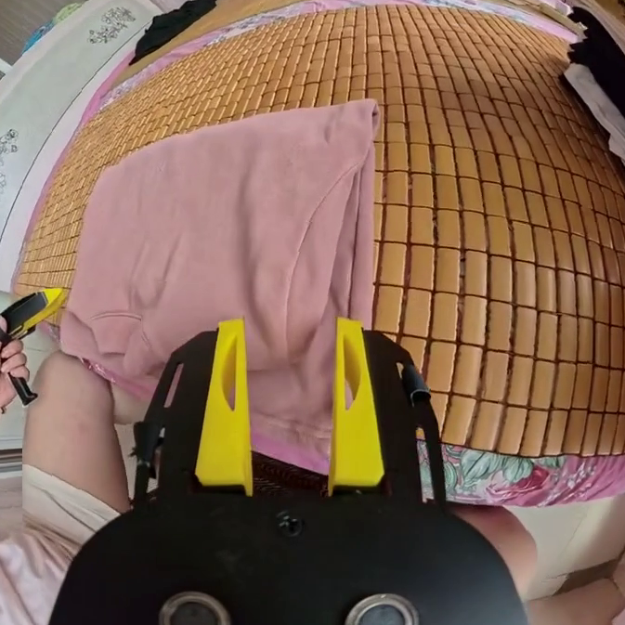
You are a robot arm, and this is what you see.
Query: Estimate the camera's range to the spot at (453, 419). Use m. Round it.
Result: It's 0.19 meters away.
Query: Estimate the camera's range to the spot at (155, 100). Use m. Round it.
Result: It's 0.49 meters away.
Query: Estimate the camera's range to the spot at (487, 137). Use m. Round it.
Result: It's 0.23 meters away.
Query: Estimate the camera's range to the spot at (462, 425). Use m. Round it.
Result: It's 0.19 meters away.
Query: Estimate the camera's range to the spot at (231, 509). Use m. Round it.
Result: It's 0.04 meters away.
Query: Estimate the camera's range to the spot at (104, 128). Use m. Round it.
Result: It's 0.59 meters away.
